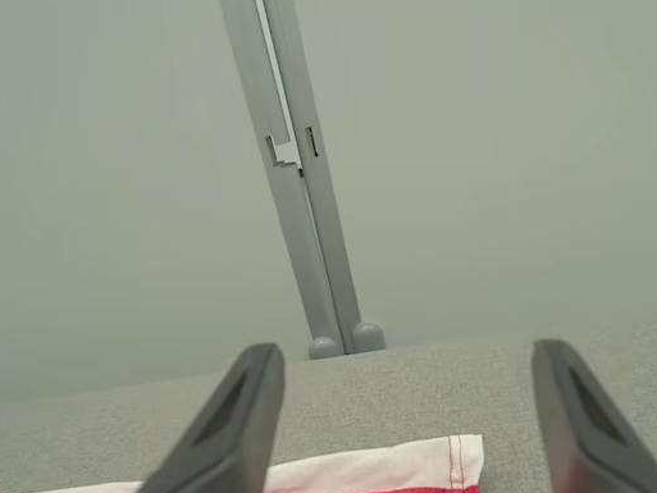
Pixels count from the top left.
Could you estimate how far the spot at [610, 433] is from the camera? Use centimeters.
about 8.2 cm
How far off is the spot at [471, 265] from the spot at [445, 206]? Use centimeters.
about 8.2 cm
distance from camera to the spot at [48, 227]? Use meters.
about 0.785 m
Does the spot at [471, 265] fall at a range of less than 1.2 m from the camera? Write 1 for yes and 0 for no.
1
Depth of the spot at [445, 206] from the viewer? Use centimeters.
about 74.6 cm
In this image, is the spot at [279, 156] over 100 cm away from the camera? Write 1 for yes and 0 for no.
0
